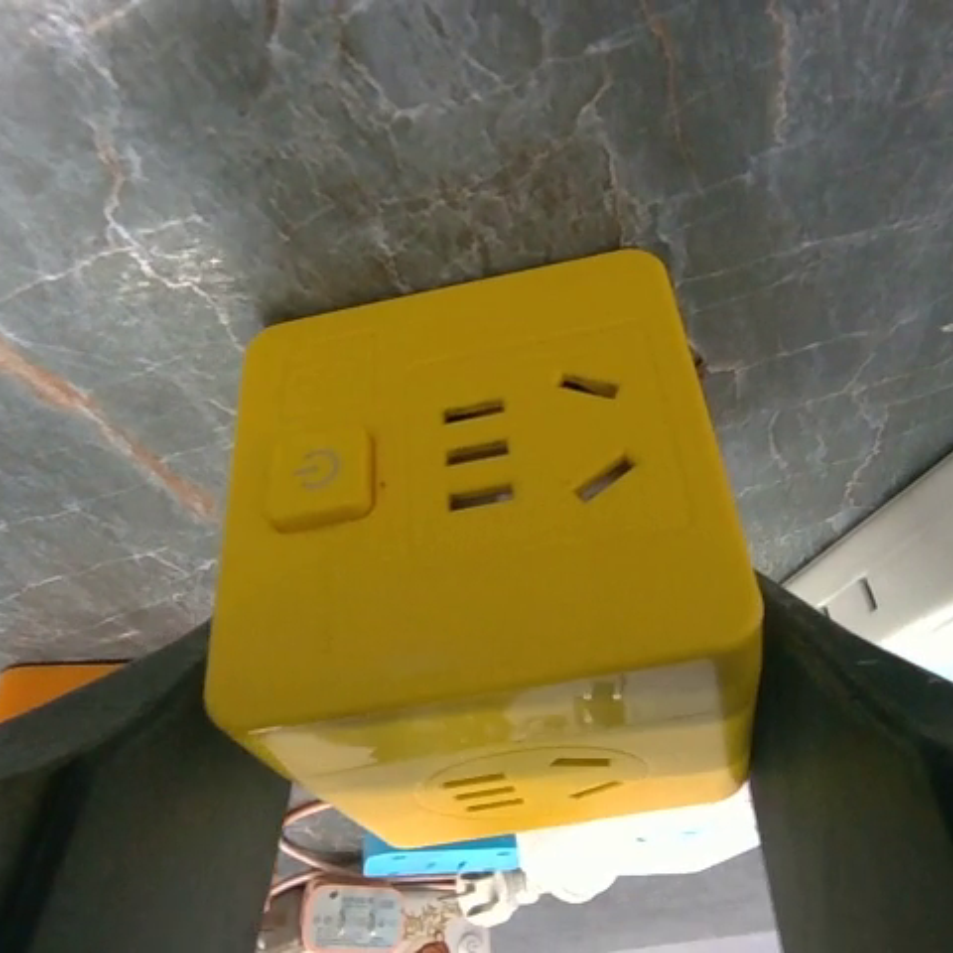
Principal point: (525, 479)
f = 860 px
- What is the vector from the point where the gripper's fingertips close together to the yellow cube adapter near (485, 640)? Camera axes: x forward, y left, z up. Unit: cm.
= [-5.9, 0.2, 0.2]
